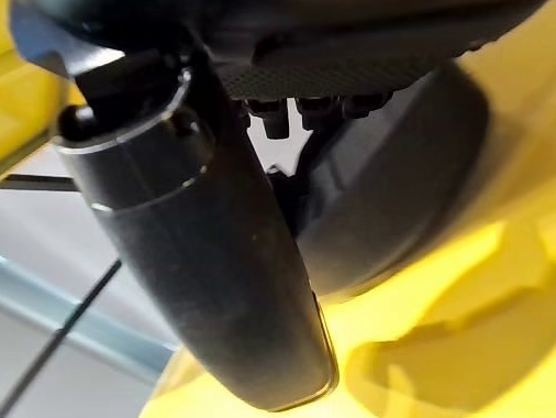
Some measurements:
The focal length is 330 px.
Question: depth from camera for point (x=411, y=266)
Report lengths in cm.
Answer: Approximately 14.2 centimetres.

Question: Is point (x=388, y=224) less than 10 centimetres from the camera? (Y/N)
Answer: N

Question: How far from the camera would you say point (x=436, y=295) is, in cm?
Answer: It's about 12.9 centimetres away.

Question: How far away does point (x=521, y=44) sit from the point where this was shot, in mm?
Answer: 167 millimetres from the camera.

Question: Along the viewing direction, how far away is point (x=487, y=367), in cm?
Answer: It's about 9.4 centimetres away.

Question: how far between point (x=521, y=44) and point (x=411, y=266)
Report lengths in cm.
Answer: The distance is about 12.8 centimetres.

